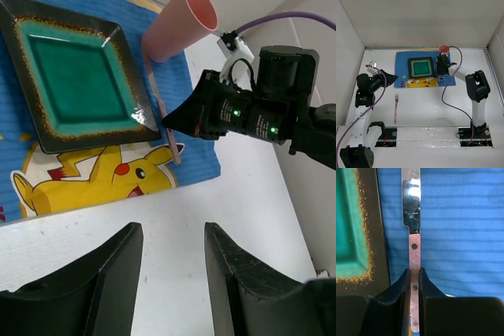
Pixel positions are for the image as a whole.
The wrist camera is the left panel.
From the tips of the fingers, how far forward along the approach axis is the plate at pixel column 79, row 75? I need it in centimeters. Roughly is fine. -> 32
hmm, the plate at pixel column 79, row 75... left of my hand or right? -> left
